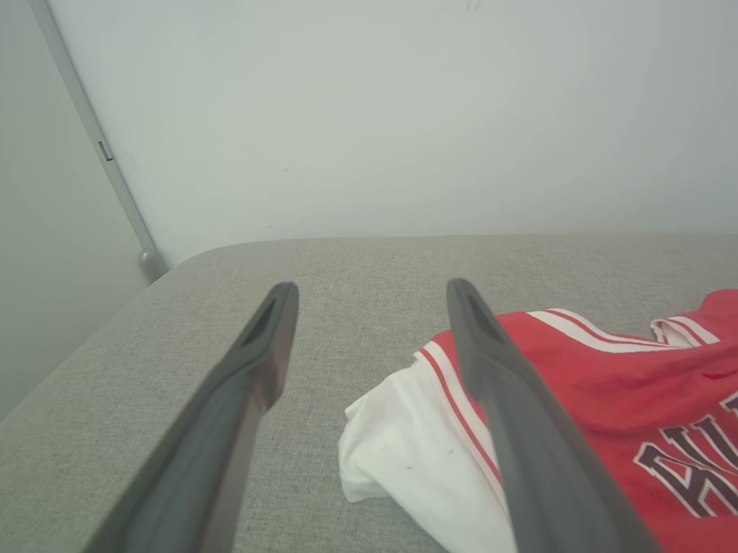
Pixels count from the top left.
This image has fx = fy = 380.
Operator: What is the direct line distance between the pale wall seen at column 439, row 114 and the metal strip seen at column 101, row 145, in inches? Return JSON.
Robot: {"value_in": 24.2}
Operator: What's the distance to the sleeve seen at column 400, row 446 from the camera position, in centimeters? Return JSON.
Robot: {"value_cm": 20.7}
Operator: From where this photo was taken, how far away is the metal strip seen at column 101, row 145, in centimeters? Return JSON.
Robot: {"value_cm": 69.4}
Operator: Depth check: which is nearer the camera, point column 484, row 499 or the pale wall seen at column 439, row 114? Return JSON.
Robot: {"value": "point column 484, row 499"}
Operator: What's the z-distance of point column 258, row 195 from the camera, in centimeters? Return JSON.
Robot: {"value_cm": 70.7}
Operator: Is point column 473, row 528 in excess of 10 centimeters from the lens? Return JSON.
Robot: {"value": true}
